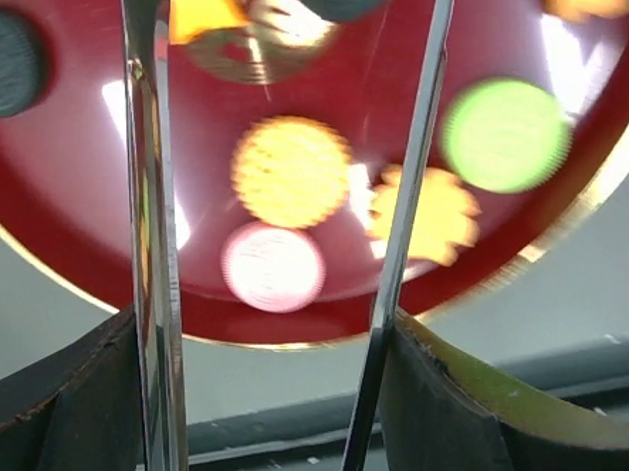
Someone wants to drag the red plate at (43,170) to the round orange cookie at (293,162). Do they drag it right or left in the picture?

Right.

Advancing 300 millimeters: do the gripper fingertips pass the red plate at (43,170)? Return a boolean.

True

